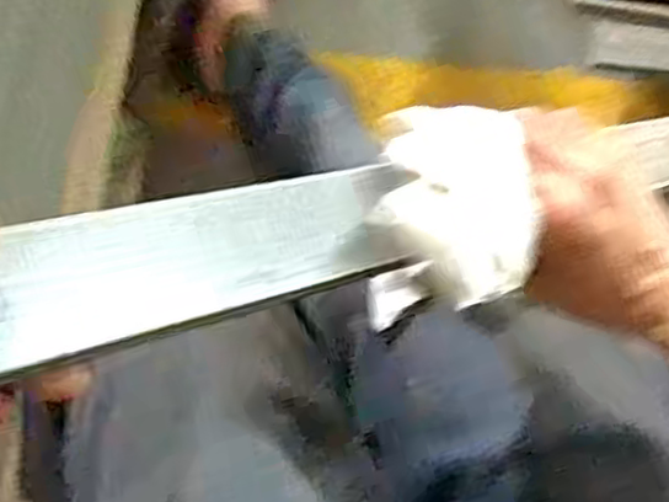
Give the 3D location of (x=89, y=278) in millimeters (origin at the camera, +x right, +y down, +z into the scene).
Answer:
(-78, 8, 300)

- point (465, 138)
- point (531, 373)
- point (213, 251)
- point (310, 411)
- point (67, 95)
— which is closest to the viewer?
point (213, 251)

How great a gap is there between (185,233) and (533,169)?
15.5 cm

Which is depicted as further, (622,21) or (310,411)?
(622,21)

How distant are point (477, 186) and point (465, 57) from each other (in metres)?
0.619

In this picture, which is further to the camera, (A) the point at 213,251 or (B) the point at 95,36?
(B) the point at 95,36

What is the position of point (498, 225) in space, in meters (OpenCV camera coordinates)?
(0.071, -0.011, 0.357)

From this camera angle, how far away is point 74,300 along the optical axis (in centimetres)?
29.4

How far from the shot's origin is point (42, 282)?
0.943ft

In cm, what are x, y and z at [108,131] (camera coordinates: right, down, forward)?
(-19.4, -10.9, 79.3)

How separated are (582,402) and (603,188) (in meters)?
0.147

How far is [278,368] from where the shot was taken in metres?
0.435

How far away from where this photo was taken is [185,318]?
1.060 feet

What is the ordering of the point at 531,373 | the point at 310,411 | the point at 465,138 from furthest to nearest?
the point at 531,373 > the point at 310,411 > the point at 465,138

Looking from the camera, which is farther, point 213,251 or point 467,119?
point 467,119

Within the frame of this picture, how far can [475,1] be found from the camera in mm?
950

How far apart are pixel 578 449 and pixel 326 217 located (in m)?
0.215

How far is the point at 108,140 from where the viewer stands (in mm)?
793

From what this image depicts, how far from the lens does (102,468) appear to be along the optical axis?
1.347 feet

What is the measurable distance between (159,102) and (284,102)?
15.8 cm

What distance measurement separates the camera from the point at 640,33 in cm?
76.6

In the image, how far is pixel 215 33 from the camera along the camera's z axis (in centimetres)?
83.6

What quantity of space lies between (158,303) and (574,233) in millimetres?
183
